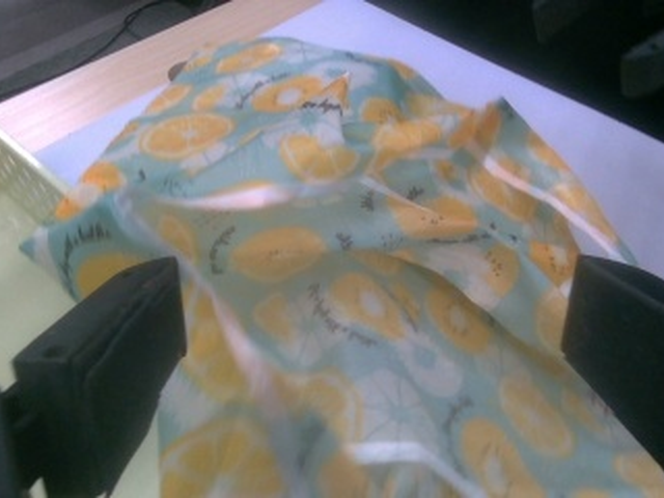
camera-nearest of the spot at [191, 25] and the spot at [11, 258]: The spot at [11, 258]
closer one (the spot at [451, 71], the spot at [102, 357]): The spot at [102, 357]
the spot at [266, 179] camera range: 0.226 metres
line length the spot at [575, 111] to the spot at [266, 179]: 0.422 metres
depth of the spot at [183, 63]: 0.491 metres
